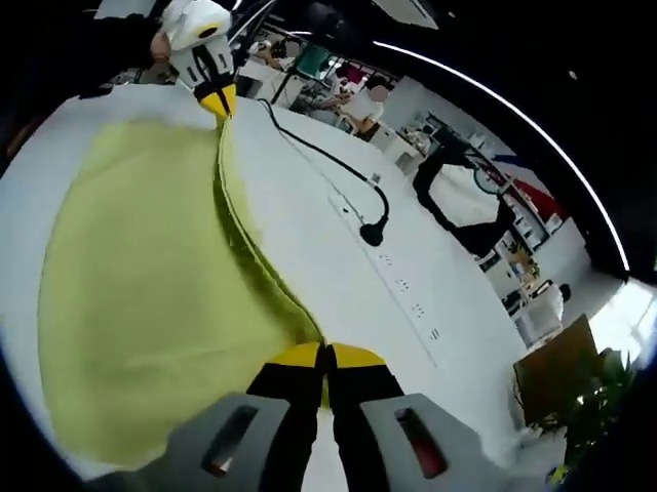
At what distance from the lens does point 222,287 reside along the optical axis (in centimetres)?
14.3

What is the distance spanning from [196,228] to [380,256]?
233 mm

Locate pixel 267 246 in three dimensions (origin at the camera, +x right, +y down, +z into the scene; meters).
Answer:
(-0.056, 0.001, 0.199)

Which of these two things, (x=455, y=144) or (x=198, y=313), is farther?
(x=455, y=144)

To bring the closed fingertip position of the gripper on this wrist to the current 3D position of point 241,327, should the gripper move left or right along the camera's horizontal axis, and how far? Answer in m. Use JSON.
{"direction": "left", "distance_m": 0.069}

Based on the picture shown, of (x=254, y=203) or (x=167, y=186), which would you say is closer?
(x=167, y=186)

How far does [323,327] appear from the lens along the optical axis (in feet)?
0.573

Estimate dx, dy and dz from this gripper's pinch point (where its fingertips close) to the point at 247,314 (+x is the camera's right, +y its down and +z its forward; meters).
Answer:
(-0.067, -0.006, 0.014)

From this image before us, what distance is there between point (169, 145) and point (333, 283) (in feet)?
0.863

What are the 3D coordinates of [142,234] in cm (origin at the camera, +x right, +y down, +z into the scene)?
(-14.4, -0.9, 12.3)

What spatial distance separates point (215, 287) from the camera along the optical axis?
13.9 centimetres

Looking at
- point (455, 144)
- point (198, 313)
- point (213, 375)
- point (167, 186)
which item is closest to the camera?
point (213, 375)

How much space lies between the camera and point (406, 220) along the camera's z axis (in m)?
0.456

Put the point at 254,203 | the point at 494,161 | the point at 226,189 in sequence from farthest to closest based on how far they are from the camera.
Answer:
the point at 494,161 → the point at 254,203 → the point at 226,189

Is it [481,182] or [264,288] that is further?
[481,182]

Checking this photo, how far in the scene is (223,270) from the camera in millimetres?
153

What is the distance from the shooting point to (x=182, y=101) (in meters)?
0.301

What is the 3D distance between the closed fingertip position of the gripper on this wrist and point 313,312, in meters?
0.057

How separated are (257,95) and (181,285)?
2.200 m

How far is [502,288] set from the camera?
181.7 cm

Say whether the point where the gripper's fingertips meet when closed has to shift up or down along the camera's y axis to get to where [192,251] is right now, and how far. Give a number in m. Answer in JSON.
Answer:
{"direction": "up", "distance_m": 0.050}

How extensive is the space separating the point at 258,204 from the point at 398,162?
3.653 meters

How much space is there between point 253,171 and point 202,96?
0.430ft

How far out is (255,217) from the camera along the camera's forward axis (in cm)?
21.5

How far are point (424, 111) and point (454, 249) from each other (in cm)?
571.1

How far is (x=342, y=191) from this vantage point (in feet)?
1.224

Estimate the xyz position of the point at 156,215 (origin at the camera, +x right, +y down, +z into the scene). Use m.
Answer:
(-0.144, -0.025, 0.141)
